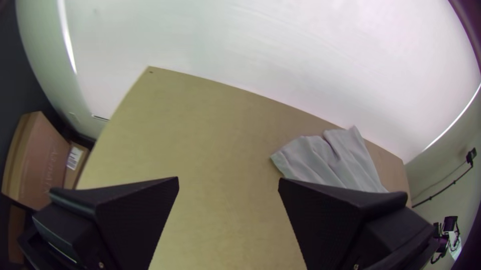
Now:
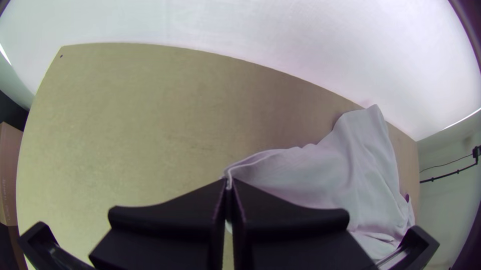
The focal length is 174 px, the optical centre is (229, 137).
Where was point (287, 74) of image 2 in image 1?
[292, 107]
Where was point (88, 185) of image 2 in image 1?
[183, 145]
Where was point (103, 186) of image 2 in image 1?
[194, 146]
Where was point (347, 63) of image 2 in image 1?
[328, 99]
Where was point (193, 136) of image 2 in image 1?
[246, 129]
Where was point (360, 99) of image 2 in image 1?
[344, 124]
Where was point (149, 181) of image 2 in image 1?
[223, 146]
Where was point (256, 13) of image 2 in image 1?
[277, 72]
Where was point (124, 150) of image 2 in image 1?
[209, 130]
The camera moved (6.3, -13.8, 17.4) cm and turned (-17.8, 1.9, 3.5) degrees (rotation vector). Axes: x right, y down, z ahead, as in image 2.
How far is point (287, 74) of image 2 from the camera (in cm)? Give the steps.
Match in image 1: (292, 107)
Lens distortion: too large to triangulate
Depth ≈ 26.4 cm
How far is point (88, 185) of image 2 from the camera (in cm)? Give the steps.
Match in image 1: (183, 145)
Lens distortion: too large to triangulate
Depth ≈ 15.0 cm
